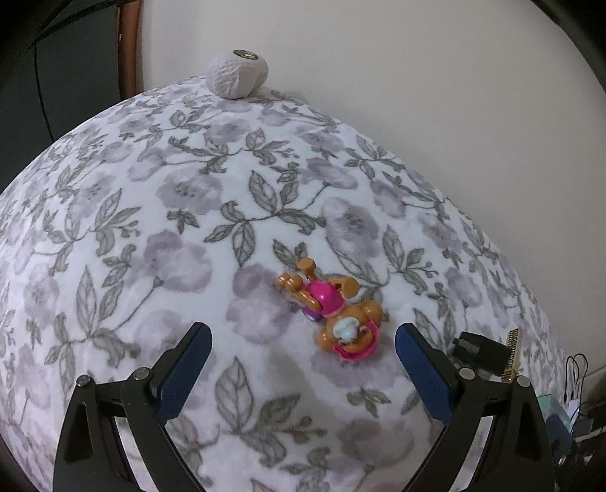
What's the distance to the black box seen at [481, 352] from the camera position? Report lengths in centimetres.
14.4
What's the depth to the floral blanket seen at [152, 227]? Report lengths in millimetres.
172
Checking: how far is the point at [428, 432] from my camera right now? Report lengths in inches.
5.3
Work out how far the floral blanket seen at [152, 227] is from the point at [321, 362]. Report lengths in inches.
7.0
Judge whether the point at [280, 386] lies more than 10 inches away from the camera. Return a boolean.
False
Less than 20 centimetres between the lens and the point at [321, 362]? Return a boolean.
True
